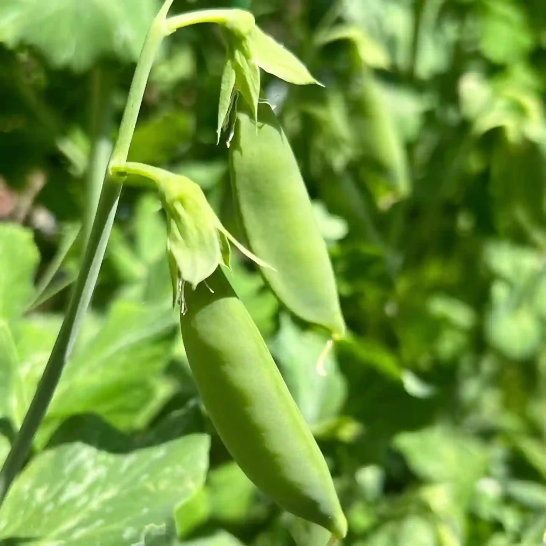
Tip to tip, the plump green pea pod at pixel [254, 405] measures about 6.7cm.
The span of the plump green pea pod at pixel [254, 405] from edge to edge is 1.9cm.
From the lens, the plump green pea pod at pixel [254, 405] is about 23.6cm away.
